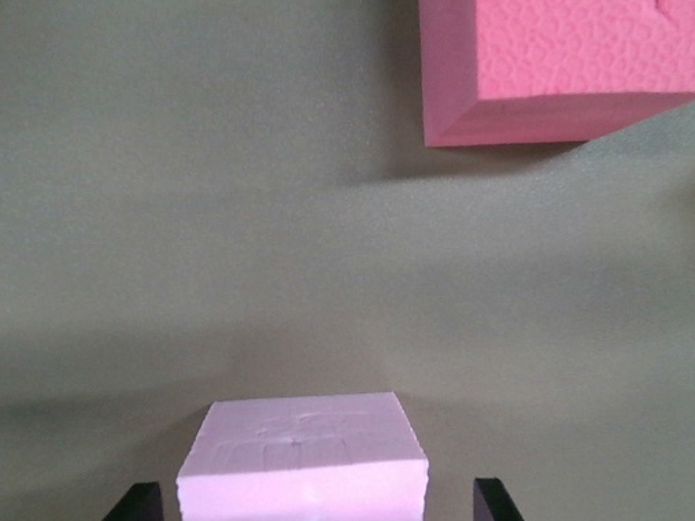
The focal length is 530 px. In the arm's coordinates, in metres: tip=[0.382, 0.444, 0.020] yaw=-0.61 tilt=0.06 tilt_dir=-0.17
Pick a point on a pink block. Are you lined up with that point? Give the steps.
Pink block: at (300, 490)
Spot straight below the gripper: (319, 490)
Error right in the picture ≈ -0.004 m
Error up in the picture ≈ 0.018 m
Picture right, in the arm's axes = (cos(yaw), sin(yaw)) = (cos(-0.61), sin(-0.61)) = (0.820, -0.573)
Picture up, in the arm's axes = (-sin(yaw), cos(yaw)) = (0.573, 0.820)
Move = error right × picture right + error up × picture up = -0.004 × (0.820, -0.573) + 0.018 × (0.573, 0.820) = (0.007, 0.017) m
Target = tip + move = (0.382, 0.444) + (0.007, 0.017) = (0.389, 0.461) m
Length of the move = √(0.007² + 0.017²) = 0.018 m
Lined up (within 0.02 m)? 0.018 < 0.02, so yes
